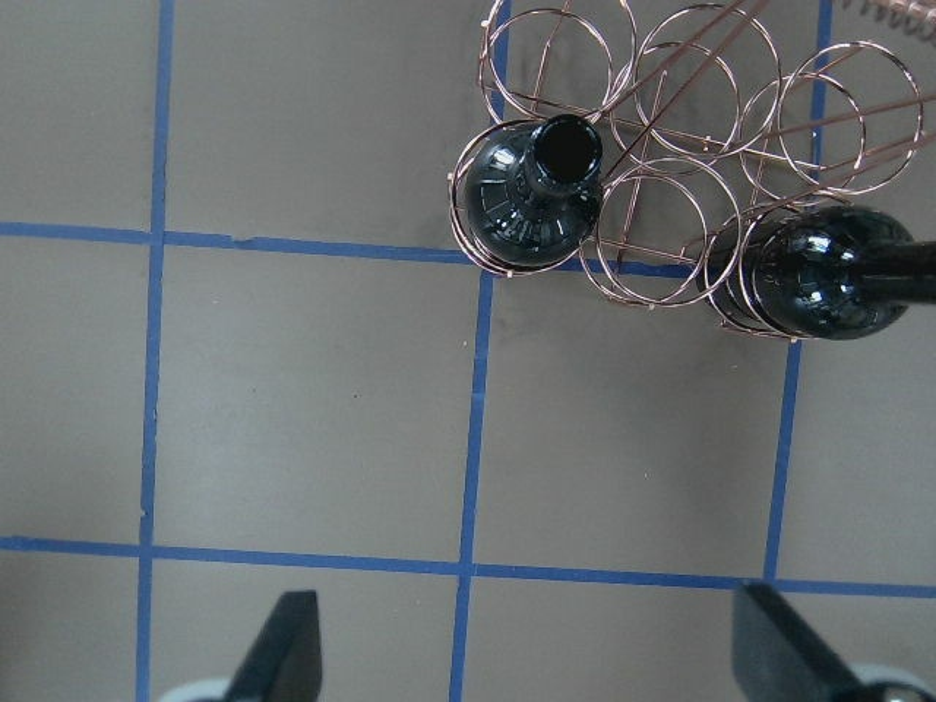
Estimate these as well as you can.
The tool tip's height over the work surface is 35.5 cm.
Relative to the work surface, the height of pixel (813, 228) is 15.6 cm.
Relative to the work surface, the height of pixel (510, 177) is 18.5 cm.
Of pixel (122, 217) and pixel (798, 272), pixel (798, 272) is higher.
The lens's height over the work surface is 50.9 cm.
